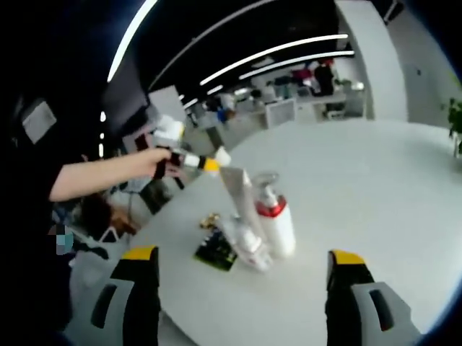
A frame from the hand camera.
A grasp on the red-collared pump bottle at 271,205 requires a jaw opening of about 4.5 centimeters.
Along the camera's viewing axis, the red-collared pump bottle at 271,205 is 19.8 centimeters out.
